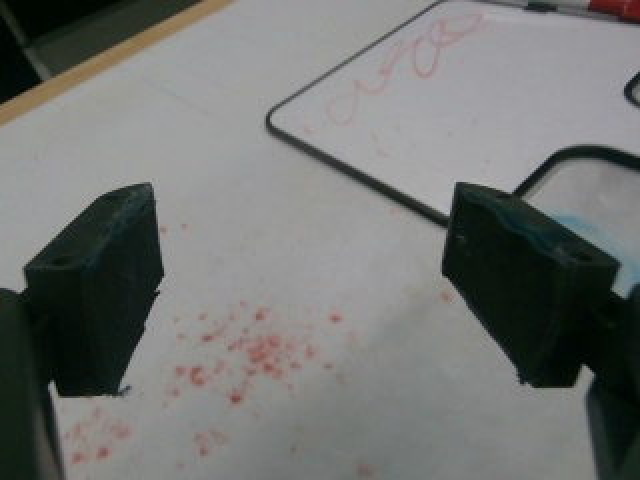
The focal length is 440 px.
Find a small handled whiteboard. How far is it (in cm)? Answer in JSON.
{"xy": [497, 99], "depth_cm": 24.8}
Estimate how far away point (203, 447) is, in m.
0.16
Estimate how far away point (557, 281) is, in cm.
7.6
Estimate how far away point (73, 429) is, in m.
0.17
